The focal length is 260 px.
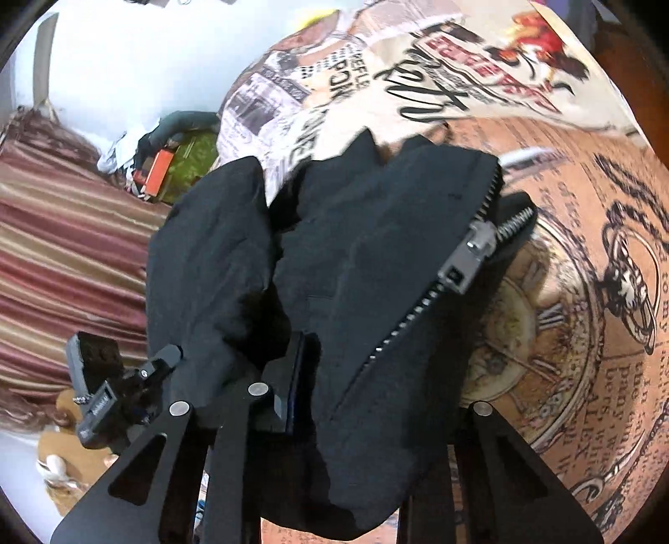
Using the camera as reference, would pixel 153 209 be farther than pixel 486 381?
Yes

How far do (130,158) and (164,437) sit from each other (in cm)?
170.7

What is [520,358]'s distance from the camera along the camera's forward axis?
8.3 centimetres

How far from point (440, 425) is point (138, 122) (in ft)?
6.06

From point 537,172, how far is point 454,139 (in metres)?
0.06

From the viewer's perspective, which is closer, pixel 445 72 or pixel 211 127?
pixel 445 72

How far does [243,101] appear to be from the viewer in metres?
0.44

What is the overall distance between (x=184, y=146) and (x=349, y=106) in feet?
4.88

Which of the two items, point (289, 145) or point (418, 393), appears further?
point (289, 145)

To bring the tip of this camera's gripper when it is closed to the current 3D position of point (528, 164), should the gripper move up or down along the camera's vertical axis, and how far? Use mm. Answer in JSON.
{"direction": "up", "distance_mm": 94}

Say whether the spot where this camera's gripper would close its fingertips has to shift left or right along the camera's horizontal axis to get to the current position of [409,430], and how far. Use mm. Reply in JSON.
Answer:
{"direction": "right", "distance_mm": 22}

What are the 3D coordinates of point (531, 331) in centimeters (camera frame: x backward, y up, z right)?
(-8.1, -2.3, 8.6)

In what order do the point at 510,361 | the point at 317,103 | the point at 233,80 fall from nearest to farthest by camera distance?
the point at 510,361 < the point at 317,103 < the point at 233,80

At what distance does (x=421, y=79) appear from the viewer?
0.690 ft

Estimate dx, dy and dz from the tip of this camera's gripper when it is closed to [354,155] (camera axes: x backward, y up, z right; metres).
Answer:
(-0.031, 0.119, 0.018)

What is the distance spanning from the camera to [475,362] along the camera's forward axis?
0.10 meters

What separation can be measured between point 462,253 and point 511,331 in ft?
0.19

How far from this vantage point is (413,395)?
0.209ft

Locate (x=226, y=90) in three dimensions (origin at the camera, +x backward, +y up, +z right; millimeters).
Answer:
(-1110, 1069, -576)

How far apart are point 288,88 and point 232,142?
158 millimetres

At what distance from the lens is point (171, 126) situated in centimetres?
109.8

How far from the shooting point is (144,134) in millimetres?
1032

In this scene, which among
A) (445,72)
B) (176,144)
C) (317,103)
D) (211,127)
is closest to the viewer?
(445,72)

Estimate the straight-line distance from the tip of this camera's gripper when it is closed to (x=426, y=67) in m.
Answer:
0.34

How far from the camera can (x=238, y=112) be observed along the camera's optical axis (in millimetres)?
443

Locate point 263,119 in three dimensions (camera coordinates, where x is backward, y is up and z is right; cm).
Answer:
(-42.4, 30.6, -12.3)

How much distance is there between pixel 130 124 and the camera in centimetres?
117.9
